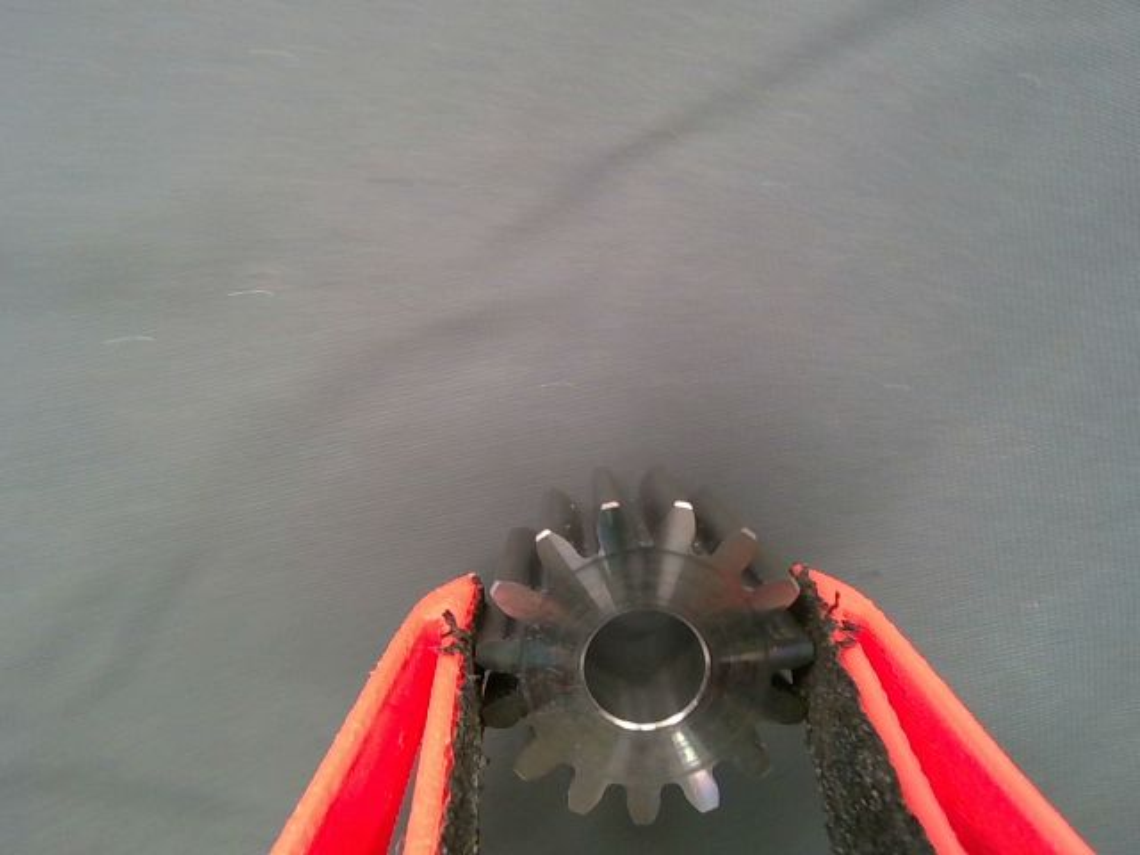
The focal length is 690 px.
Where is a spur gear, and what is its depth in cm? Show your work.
Location: (599, 659)
Opposite edges: (504, 558), (760, 737)
Apparent span = √((760 - 504)² + (737 - 558)²) = 312 px
Actual span ≈ 3.9 cm
Distance = focal length · actual span / apparent span = 690 · 3.9 / 312 = 8.6 cm
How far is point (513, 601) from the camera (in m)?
0.08
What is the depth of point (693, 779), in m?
0.09
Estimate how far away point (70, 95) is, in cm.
12.5
